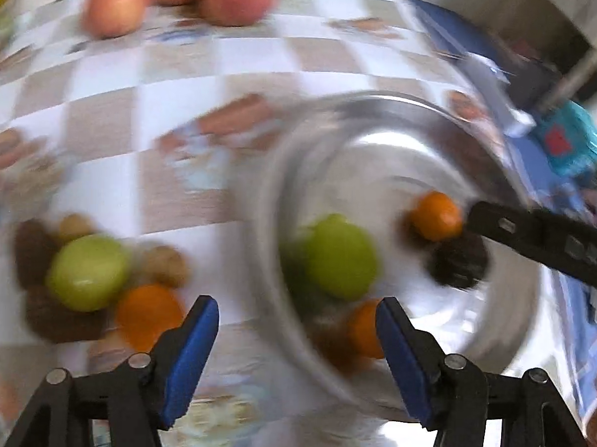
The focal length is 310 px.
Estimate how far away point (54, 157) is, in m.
0.17
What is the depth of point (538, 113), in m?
0.36
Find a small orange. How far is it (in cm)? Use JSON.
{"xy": [436, 217], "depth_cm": 18.9}
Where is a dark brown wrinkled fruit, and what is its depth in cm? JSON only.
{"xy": [36, 248], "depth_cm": 12.8}
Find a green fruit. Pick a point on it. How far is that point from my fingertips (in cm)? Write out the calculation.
Where the fingertips would meet: pixel (293, 299), depth ~ 13.1 cm
Green fruit: pixel (342, 261), depth ~ 15.8 cm
Ahead = object depth - fingertip depth = 15.8 - 13.1 = 2.7 cm
Right of the fingertips ~ 2.6 cm
Down from the fingertips ~ -1.3 cm
Distance = sqrt(ahead**2 + right**2 + down**2) = sqrt(2.7**2 + 2.6**2 + (-1.3)**2) = 4.0 cm
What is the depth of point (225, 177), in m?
0.20
